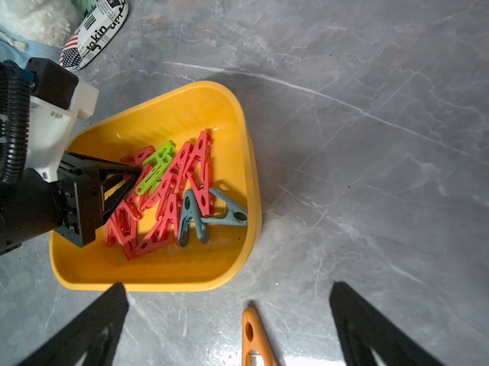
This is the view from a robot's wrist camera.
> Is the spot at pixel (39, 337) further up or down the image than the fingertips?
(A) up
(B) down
(B)
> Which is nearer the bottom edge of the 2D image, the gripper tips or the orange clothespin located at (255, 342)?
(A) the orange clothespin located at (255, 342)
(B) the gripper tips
(A)
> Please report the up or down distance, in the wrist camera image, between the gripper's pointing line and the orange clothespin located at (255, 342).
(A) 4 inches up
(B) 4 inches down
(B)
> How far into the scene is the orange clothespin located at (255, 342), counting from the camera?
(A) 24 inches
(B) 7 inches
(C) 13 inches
(B)
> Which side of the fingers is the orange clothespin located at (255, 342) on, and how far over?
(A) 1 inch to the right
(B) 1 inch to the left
(A)
